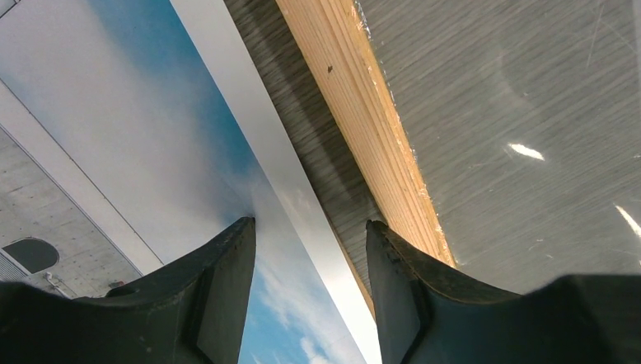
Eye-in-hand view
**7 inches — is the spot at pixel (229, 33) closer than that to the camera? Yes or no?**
yes

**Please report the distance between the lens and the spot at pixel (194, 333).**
2.9 inches

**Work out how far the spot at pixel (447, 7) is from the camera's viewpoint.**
4.6 inches

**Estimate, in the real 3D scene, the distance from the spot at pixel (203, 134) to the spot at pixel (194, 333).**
3.0 inches

